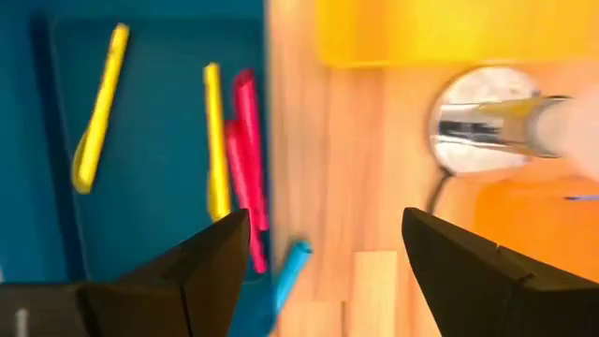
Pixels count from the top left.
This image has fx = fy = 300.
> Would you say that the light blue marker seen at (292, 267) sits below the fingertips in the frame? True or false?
true
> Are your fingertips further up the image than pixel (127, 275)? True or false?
true
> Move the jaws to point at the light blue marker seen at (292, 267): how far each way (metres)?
left by 0.019 m; down by 0.113 m
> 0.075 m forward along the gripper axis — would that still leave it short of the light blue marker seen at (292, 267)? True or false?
true
